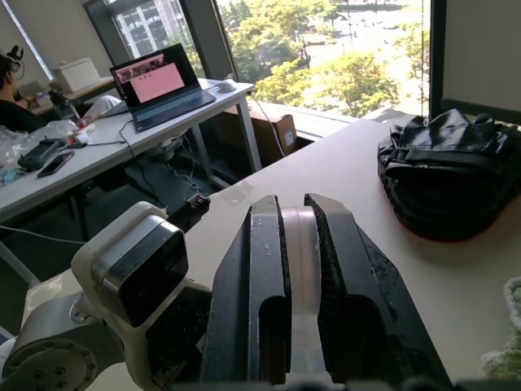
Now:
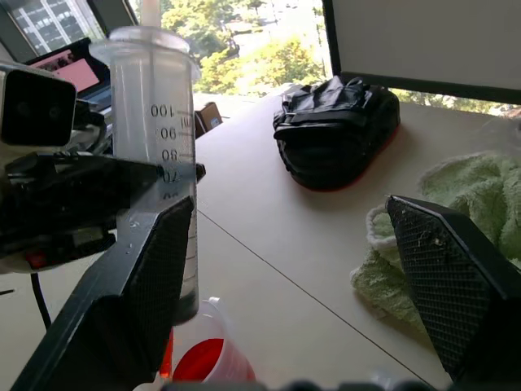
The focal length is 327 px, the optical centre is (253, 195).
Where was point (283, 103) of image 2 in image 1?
[392, 135]
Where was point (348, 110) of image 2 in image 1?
[478, 153]
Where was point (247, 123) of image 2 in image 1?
[336, 146]
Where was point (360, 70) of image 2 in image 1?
[466, 99]
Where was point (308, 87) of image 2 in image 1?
[420, 119]
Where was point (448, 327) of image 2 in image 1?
on the gripper
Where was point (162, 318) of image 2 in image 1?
on the gripper
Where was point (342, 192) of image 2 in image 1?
[459, 245]
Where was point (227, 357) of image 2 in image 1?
out of view
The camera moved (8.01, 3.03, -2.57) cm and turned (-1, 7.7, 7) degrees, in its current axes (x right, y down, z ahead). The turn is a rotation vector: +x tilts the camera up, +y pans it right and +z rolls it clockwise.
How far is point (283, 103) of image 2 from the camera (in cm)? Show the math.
Same point in image 1: (392, 135)
Lens distortion: small
Without the rotation = (392, 135) rotated by (1, -7.7, -7) degrees = (335, 119)
Parallax in x = 335 − 283 = 52 px
Pixels from centre = 335 − 253 = 82 px
Depth = (focal length × move right − pixels from centre × move ahead) / parallax = (327 × 8.01 − 82 × (-2.57)) / 52 = (2619.27 − (-210.74)) / 52 = 2830.01 / 52 = 54.4 cm
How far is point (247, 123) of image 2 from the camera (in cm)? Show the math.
Same point in image 1: (336, 146)
Lens distortion: small
Without the rotation = (336, 146) rotated by (1, -7.7, -7) degrees = (284, 134)
Parallax in x = 284 − 247 = 37 px
Pixels from centre = 284 − 253 = 31 px
Depth = (focal length × move right − pixels from centre × move ahead) / parallax = (327 × 8.01 − 31 × (-2.57)) / 37 = (2619.27 − (-79.67)) / 37 = 2698.94 / 37 = 72.9 cm
